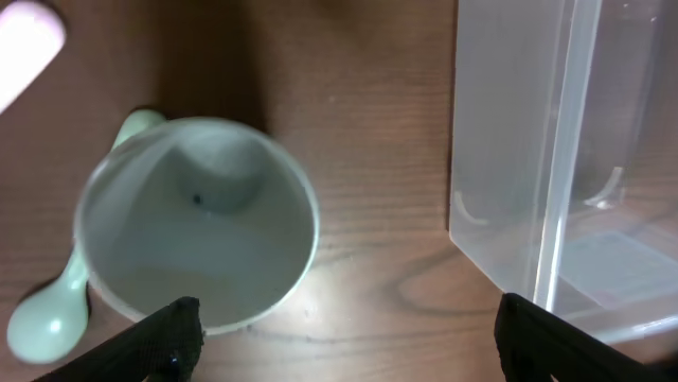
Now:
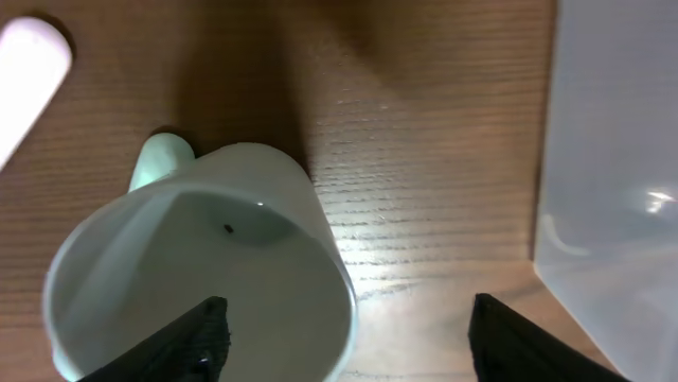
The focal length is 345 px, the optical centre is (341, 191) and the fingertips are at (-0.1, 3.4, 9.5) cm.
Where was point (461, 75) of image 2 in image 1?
[390, 77]
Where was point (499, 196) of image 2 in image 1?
[420, 176]
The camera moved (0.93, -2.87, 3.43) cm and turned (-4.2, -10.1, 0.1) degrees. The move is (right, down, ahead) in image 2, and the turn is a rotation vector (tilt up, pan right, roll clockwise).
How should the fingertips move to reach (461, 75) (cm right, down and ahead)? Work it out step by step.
In image 1: (390, 77)
Lens distortion: small
With the camera's turn undone = (390, 77) rotated by (4.2, 10.1, -0.1) degrees = (456, 42)
Disparity in y = 42 - 75 = -33 px
Pixels from centre = 42 - 191 = -149 px
Depth = (focal length * move down - pixels from centre * move ahead) / disparity = (345 * (-2.87) - (-149) * 3.43) / (-33) = (-990.15 - (-511.07)) / (-33) = -479.08 / (-33) = 14.5 cm
Right of the camera = (x - centre x) * depth / focal length = (461 - 341) * 14.5 / 345 = 5.0 cm
Down from the camera = (y - centre y) * depth / focal length = (75 - 191) * 14.5 / 345 = -4.9 cm
From the fingertips = (right, down, depth) - fingertips = (5.0, -4.9, 14.5) - (-0.1, 3.4, 9.5) = (5.1, -8.3, 5.0) cm
Between the fingers? no
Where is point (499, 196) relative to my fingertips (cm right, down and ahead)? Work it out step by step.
In image 1: (420, 176)
Lens distortion: small
With the camera's turn undone = (420, 176) rotated by (4.2, 10.1, -0.1) degrees = (488, 149)
Disparity in y = 149 - 196 = -47 px
Pixels from centre = 149 - 191 = -42 px
Depth = (focal length * move down - pixels from centre * move ahead) / disparity = (345 * (-2.87) - (-42) * 3.43) / (-47) = (-990.15 - (-144.06)) / (-47) = -846.09 / (-47) = 18.0 cm
Right of the camera = (x - centre x) * depth / focal length = (499 - 341) * 18.0 / 345 = 8.2 cm
Down from the camera = (y - centre y) * depth / focal length = (196 - 191) * 18.0 / 345 = 0.3 cm
From the fingertips = (right, down, depth) - fingertips = (8.2, 0.3, 18.0) - (-0.1, 3.4, 9.5) = (8.3, -3.1, 8.5) cm
Between the fingers? no
